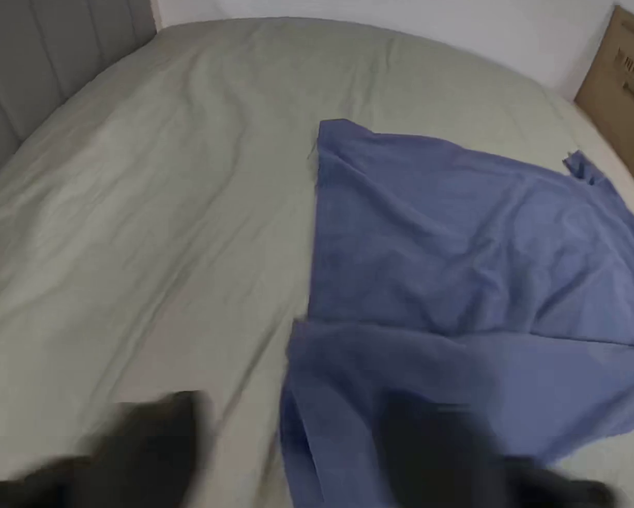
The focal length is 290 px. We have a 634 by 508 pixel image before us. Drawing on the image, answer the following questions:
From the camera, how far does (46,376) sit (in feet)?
0.491

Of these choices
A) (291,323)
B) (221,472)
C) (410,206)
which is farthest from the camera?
(410,206)

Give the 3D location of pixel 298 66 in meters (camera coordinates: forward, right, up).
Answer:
(0.447, -0.026, 0.326)

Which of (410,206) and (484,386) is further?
(410,206)

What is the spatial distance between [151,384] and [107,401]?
0.038 metres

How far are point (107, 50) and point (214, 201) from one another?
0.635m

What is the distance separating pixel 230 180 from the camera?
0.900ft

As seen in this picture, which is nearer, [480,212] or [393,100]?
[480,212]

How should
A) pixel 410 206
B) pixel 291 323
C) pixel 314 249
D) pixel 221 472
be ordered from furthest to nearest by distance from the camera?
pixel 410 206 → pixel 314 249 → pixel 291 323 → pixel 221 472

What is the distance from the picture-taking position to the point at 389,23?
0.709m

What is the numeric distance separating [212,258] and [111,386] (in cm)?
12.7

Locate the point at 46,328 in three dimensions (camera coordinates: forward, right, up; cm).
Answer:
(17.0, -22.5, -6.0)

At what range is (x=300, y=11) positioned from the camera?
27.53 inches

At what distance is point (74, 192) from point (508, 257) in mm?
464

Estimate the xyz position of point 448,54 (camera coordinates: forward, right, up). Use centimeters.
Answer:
(63.4, 36.5, 53.9)

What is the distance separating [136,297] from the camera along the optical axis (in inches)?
7.85

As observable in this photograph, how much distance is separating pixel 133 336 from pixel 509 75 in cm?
102.9

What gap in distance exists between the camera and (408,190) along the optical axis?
28.9cm

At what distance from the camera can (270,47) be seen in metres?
0.509

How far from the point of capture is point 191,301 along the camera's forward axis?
204 millimetres

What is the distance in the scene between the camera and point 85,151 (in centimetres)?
29.6
